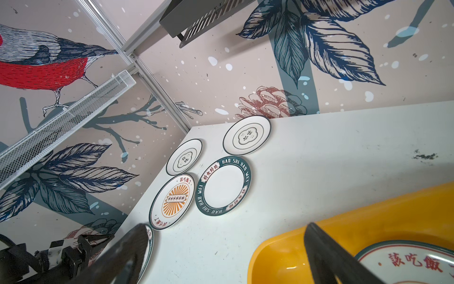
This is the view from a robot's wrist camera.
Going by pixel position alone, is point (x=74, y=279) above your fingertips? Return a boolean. false
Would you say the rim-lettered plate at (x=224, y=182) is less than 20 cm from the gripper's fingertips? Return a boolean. false
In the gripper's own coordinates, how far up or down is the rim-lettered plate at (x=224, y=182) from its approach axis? down: 22.6 cm
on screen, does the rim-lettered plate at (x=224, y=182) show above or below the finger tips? above
